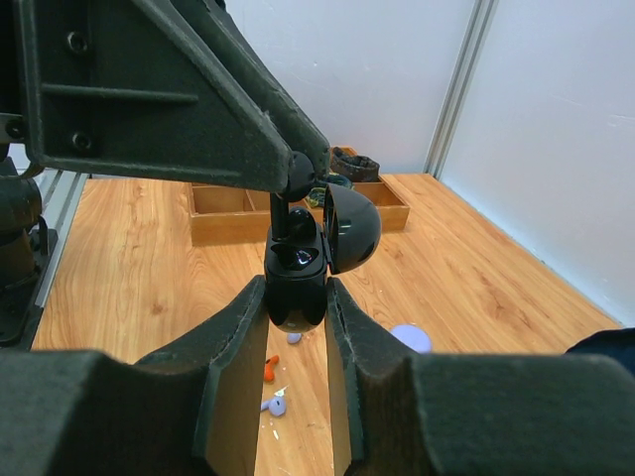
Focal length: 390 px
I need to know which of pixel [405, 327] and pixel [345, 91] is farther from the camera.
pixel [345, 91]

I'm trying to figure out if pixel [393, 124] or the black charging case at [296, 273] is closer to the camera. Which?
the black charging case at [296, 273]

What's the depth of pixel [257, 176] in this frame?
roughly 4.1 in

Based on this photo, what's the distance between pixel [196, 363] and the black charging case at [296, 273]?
roughly 2.1 in

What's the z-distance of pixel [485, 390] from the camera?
roughly 1.3 in

